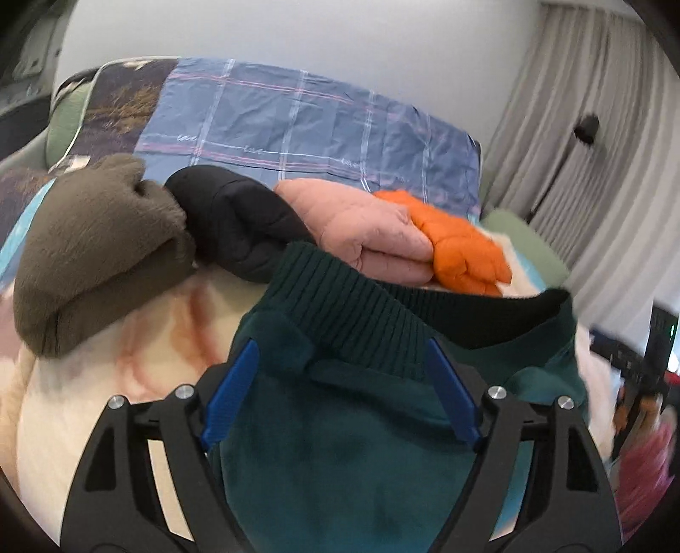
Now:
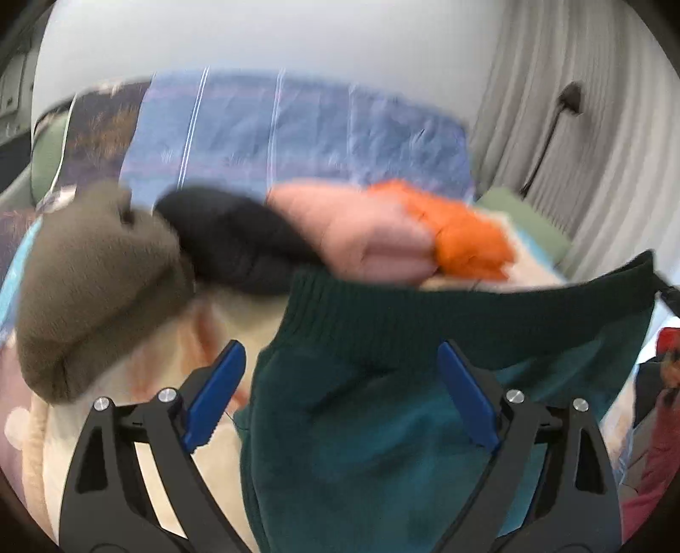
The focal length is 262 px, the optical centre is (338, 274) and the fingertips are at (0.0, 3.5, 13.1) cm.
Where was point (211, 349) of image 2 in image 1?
[202, 324]
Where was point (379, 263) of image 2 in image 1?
[376, 262]
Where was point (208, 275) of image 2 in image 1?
[208, 254]
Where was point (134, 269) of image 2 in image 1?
[138, 236]
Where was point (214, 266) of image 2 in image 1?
[215, 245]
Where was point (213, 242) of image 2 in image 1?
[217, 221]
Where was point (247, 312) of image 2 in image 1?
[240, 295]
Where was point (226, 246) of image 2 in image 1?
[229, 226]
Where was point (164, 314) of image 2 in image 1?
[161, 286]
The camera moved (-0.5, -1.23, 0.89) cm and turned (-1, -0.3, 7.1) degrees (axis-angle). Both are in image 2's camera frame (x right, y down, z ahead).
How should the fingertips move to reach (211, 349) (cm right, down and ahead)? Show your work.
Same point in image 1: (202, 324)
Lens distortion: too large to triangulate
Depth by eye ≈ 24.8 cm
Right of the camera ≈ -13.5 cm
Down from the camera ≈ 8.0 cm
Offset = (right, down, depth) − fingertips = (-13.5, 8.0, 24.8) − (0.0, 3.5, 13.1) = (-13.5, 4.5, 11.7) cm
Is that point where the fingertips would close? no
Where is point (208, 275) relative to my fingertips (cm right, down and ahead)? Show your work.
Same point in image 1: (208, 254)
Lens distortion: small
Corrected for the turn = (208, 254) rotated by (1, 0.3, -7.1) degrees = (208, 266)
Disparity in y = 266 − 275 = -9 px, too small to triangulate
Depth by eye ≈ 27.8 cm
Right of the camera ≈ -15.0 cm
Down from the camera ≈ 0.2 cm
Offset = (right, down, depth) − fingertips = (-15.0, 0.2, 27.8) − (0.0, 3.5, 13.1) = (-15.0, -3.3, 14.7) cm
Is that point where the fingertips would close? no
